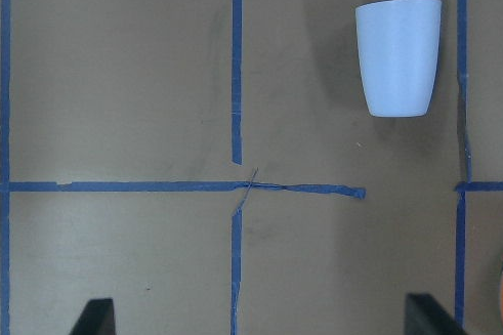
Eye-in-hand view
Quick one: is the cup near (397, 31) under 34 mm wide? Return a boolean.

False

Estimate the camera's range to the cup near (397, 31). I need it in mm.

437 mm.

Tell me the actual length of the cup near (397, 31). I need it in mm.

107 mm.

